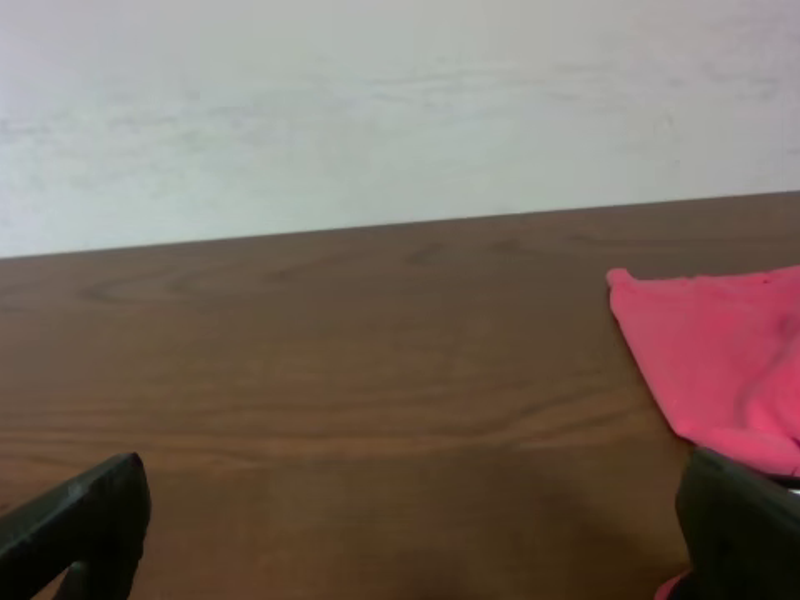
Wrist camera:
1. For the red cloth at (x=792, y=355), what's the left/right correction for the gripper? Give it in centimetres.
26.2 to the right
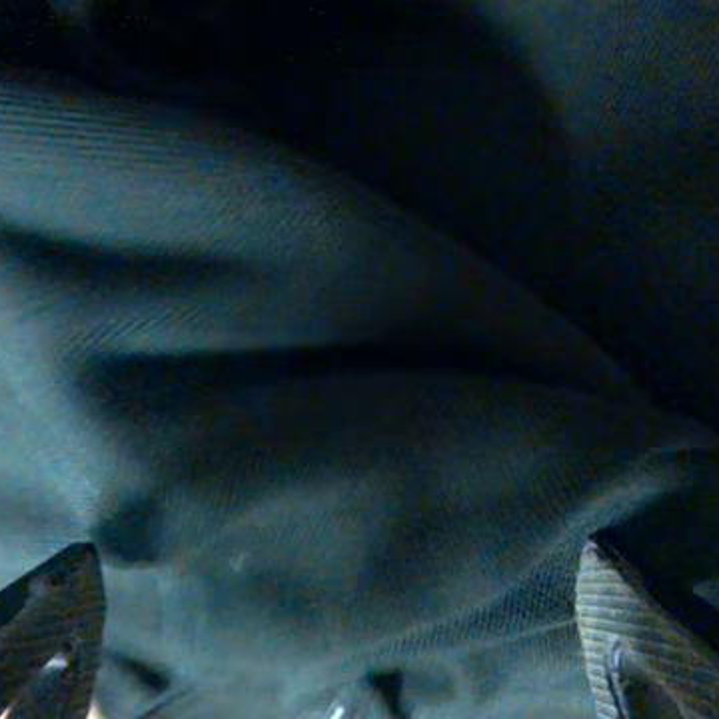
2. For the black cloth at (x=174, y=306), what's the left/right correction for the gripper? Give it in centimetres.
2.7 to the left
